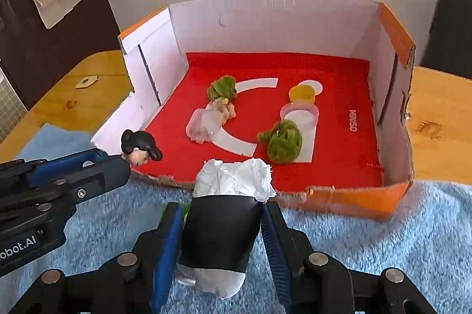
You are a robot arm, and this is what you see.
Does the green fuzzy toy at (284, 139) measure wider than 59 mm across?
No.
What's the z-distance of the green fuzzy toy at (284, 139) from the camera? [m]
0.217
